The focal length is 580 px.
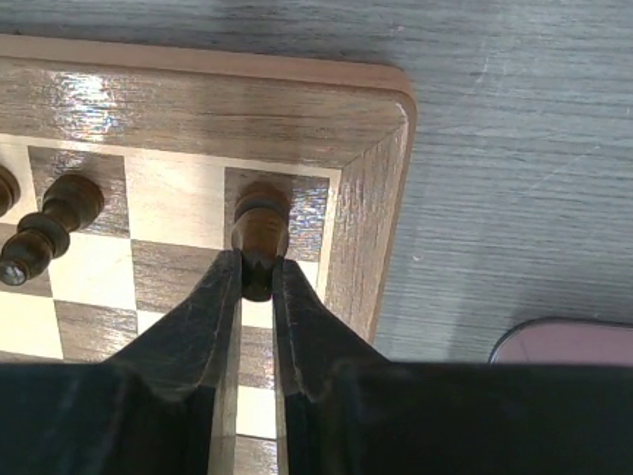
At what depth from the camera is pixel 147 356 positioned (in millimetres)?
80

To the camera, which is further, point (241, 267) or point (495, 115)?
point (495, 115)

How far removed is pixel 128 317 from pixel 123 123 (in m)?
0.074

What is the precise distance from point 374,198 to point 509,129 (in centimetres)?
5.0

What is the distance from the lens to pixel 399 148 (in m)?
0.160

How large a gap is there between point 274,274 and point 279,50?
0.078m

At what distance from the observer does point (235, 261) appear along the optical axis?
13.7 centimetres

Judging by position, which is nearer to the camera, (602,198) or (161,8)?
(161,8)

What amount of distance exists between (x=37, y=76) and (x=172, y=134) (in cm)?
4.1

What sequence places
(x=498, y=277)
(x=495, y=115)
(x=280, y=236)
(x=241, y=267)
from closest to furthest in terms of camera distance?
(x=241, y=267), (x=280, y=236), (x=495, y=115), (x=498, y=277)

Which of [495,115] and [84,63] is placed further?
[495,115]

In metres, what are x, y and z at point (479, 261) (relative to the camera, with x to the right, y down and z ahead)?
(0.057, 0.008, 0.209)

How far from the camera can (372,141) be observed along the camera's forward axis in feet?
0.521

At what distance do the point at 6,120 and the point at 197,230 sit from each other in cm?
6.6

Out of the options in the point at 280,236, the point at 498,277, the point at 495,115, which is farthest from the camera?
the point at 498,277

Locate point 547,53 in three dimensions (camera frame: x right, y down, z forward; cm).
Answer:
(6.7, -5.3, 16.8)

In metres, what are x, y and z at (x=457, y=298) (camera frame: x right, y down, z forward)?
(0.052, 0.022, 0.219)

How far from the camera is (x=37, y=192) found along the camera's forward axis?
17.4 centimetres

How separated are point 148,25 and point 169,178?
0.047 meters

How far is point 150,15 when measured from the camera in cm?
16.6

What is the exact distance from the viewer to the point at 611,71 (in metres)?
0.170

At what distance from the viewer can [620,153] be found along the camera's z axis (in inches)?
7.25

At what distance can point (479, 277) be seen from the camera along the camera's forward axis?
8.40 inches
